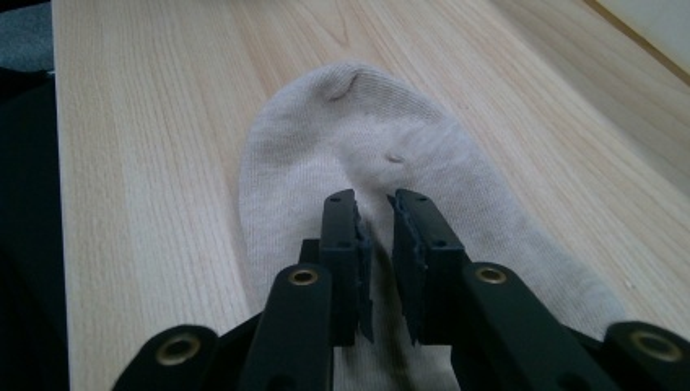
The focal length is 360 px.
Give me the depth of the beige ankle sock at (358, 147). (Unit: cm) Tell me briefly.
Approximately 11.7 cm.
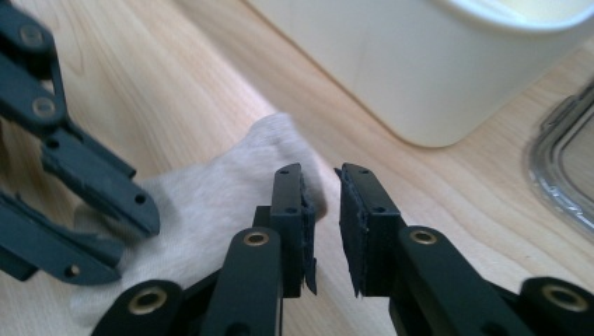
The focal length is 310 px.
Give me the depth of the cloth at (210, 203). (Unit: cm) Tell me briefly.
Approximately 9.1 cm.
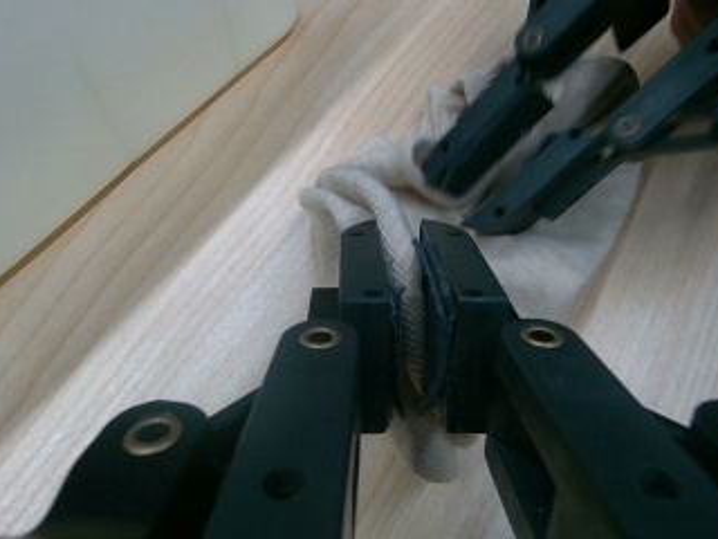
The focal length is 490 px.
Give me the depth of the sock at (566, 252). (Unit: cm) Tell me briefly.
Approximately 14.8 cm.
